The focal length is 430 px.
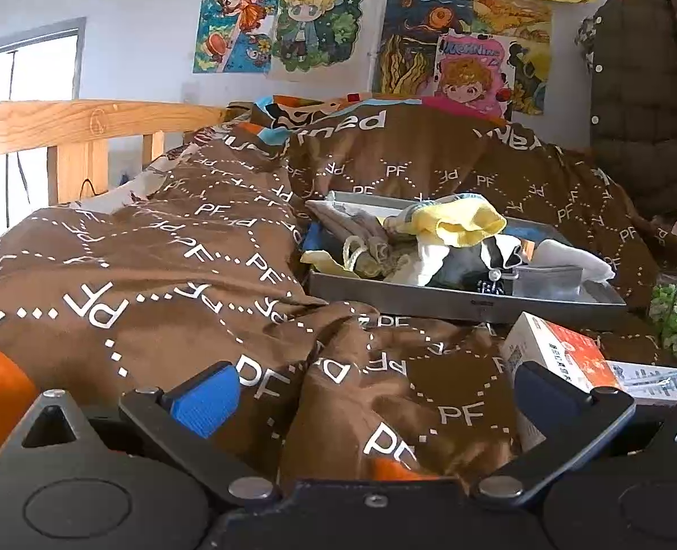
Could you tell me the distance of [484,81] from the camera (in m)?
1.130

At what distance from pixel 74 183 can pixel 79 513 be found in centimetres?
55.1

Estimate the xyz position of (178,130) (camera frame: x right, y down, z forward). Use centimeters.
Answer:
(-32.7, -28.4, 78.0)

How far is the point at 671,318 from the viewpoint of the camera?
1.183 ft

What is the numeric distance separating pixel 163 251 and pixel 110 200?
0.266 metres

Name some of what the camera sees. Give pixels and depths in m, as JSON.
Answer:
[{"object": "wooden bed rail", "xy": [48, 120], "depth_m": 0.394}]

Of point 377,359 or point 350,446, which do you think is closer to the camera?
point 350,446

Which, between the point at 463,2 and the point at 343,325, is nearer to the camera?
the point at 343,325

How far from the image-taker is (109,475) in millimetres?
60

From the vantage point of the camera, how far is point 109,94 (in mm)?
1231

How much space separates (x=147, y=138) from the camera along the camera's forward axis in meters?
0.682

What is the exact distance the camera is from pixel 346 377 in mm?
258

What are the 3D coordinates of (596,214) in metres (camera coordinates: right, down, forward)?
(0.460, -0.108, 0.661)

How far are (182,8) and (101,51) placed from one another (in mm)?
342

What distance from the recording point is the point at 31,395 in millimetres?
150

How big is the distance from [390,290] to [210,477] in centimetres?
34.9

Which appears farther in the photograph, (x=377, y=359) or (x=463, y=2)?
(x=463, y=2)

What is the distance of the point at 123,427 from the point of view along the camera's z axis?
0.281 feet
